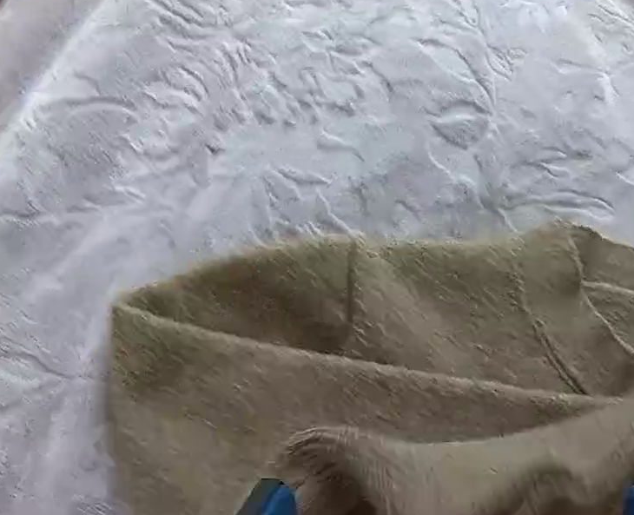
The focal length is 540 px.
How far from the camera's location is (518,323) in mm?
212

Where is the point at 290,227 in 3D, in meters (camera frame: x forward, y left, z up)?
(0.212, 0.011, 0.012)

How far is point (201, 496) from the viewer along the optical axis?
17.1cm

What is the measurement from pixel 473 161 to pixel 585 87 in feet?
0.311

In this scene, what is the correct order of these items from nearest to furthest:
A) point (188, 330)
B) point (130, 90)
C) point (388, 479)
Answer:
point (388, 479)
point (188, 330)
point (130, 90)

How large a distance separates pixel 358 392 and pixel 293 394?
0.024 metres

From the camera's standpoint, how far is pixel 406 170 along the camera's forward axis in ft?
0.739

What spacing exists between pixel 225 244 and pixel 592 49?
0.767 ft

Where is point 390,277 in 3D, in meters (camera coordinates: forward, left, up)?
(0.204, -0.028, -0.008)

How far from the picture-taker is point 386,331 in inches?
7.83

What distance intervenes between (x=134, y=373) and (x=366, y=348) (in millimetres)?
87

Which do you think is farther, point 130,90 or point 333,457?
point 130,90

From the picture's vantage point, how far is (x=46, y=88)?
21.5cm

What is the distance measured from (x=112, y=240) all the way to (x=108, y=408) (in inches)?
2.47

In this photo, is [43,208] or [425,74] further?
[425,74]

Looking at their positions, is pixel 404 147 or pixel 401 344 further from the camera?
pixel 404 147

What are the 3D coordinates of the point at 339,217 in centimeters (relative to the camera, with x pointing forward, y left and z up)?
(21.5, -0.9, 1.6)

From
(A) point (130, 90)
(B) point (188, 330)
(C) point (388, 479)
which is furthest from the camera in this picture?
(A) point (130, 90)

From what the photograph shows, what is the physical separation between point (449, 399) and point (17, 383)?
169 millimetres

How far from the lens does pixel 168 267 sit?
7.92 inches

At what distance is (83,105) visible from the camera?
0.213m

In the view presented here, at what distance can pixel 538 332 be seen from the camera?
212 millimetres

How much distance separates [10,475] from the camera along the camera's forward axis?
0.169m
